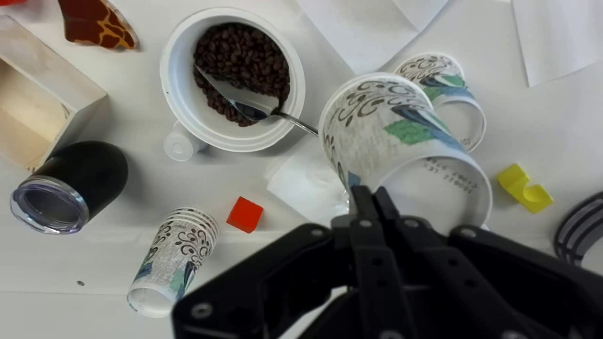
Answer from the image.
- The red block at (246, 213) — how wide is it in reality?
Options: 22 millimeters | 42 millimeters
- 42 millimeters
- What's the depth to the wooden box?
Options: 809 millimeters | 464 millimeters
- 464 millimeters
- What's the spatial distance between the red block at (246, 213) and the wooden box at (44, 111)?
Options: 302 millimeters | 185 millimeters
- 302 millimeters
